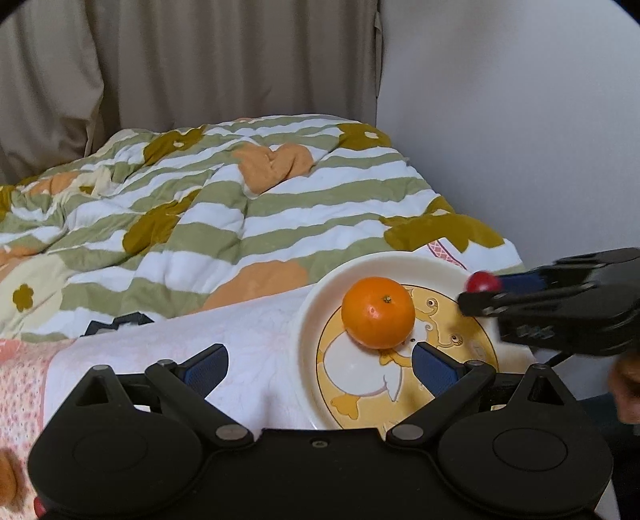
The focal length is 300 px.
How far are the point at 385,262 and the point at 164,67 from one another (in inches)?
47.08

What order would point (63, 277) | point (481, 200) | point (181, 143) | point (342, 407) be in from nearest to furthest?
point (342, 407) → point (63, 277) → point (481, 200) → point (181, 143)

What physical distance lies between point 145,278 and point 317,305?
367mm

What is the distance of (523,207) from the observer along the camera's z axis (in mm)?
618

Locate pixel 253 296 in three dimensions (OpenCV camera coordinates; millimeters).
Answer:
(-104, 27, 450)

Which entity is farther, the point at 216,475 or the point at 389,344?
the point at 389,344

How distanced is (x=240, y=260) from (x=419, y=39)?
91.7 cm

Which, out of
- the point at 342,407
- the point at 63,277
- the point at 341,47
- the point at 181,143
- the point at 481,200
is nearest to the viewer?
the point at 342,407

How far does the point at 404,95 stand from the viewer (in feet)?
3.005

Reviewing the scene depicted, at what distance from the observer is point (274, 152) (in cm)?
78.0

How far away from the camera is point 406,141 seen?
1.010 meters

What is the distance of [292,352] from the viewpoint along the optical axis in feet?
0.666

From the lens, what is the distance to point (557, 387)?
70 mm

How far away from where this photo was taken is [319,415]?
0.587ft

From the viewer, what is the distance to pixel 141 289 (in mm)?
436

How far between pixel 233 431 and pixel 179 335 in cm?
21.6

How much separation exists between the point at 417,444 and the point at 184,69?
130.8 cm

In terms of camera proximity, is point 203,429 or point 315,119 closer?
point 203,429

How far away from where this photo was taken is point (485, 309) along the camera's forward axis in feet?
0.527

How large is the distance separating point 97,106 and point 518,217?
55.04 inches

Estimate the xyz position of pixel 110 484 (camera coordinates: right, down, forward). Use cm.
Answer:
(-4.0, 3.9, 3.6)

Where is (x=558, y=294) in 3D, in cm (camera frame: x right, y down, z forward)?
(12.7, 0.8, 12.3)

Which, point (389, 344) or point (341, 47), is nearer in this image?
point (389, 344)
